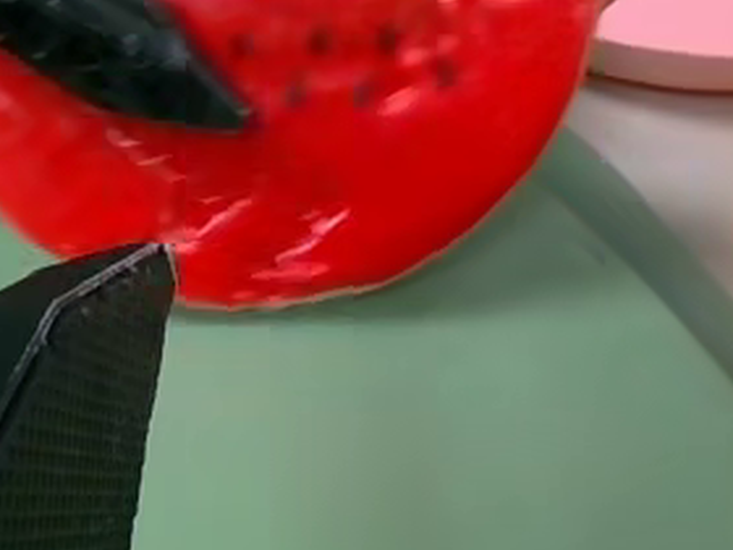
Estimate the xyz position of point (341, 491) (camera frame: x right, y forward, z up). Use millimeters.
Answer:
(-5, 211, -43)

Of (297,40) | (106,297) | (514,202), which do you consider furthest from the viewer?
(514,202)

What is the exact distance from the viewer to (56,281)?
0.084 m

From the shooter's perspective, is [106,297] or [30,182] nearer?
[106,297]

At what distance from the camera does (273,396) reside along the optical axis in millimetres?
230

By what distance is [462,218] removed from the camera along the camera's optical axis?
0.237 metres

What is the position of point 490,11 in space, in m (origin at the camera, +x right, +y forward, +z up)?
(0.027, 0.224, 0.058)

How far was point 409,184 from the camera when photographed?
0.230 m

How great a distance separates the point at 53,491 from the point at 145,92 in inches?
5.79

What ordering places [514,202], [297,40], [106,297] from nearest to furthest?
[106,297]
[297,40]
[514,202]

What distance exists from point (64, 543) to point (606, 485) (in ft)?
0.504

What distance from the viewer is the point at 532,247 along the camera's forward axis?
26.0 cm

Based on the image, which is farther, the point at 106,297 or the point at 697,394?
the point at 697,394

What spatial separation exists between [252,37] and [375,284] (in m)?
0.064

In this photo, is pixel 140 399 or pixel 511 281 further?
pixel 511 281

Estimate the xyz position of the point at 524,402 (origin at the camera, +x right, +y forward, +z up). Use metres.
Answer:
(0.034, 0.226, -0.027)

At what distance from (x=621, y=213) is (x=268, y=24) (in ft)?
0.358

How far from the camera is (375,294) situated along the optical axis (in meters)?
0.251

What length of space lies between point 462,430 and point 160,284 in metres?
0.133

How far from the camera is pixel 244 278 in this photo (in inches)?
9.29

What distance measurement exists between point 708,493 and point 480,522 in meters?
0.047

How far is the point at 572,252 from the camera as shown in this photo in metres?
0.257

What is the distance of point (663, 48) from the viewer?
0.966ft
